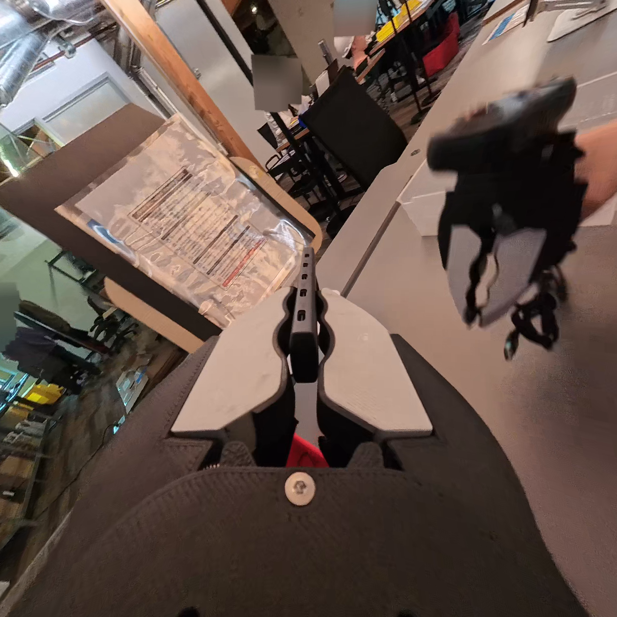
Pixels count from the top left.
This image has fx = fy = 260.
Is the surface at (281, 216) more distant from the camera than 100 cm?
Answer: no
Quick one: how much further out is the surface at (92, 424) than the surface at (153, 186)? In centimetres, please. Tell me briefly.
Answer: Approximately 277.4 cm.
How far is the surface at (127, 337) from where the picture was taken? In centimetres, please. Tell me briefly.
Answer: 490.4 cm or so.
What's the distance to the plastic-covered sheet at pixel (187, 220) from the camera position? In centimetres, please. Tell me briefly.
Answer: Looks like 42.2 cm.
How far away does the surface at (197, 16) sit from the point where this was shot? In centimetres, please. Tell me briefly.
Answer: Roughly 410.2 cm.
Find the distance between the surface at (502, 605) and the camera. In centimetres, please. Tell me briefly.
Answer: About 3.8 cm from the camera.
